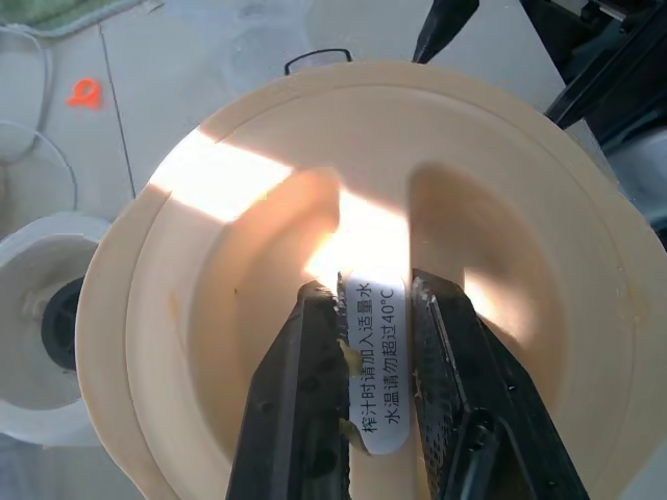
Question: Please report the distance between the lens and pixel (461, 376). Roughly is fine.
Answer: About 7 centimeters.

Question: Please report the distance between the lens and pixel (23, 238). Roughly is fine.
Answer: About 20 centimeters.

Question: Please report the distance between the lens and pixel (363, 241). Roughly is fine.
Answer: About 9 centimeters.

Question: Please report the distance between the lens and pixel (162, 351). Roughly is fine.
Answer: About 9 centimeters.

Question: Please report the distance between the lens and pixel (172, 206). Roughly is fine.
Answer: About 10 centimeters.

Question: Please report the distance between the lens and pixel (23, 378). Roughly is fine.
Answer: About 19 centimeters.

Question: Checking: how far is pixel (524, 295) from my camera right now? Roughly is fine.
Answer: About 10 centimeters.

